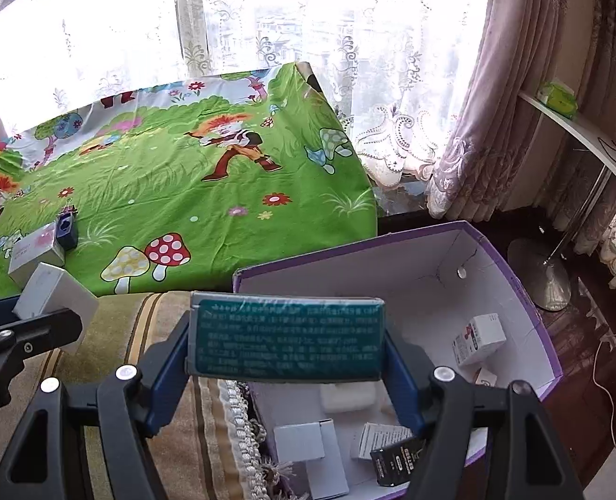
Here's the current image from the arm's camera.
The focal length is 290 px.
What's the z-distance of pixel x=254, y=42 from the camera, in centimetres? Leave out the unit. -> 62.1
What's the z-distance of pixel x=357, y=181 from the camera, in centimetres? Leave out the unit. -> 37.6
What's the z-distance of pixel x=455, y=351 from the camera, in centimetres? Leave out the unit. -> 33.2
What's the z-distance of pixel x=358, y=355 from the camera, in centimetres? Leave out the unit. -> 9.1
